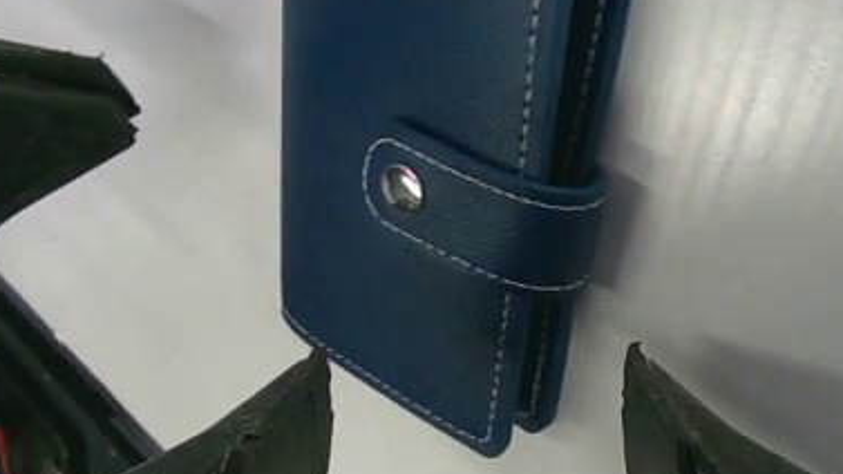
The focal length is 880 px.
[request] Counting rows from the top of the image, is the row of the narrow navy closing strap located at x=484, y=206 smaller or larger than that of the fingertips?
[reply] Smaller.
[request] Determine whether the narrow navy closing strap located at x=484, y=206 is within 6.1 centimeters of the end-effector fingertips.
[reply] Yes.
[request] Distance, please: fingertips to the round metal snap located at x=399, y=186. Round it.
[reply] About 4 centimeters.
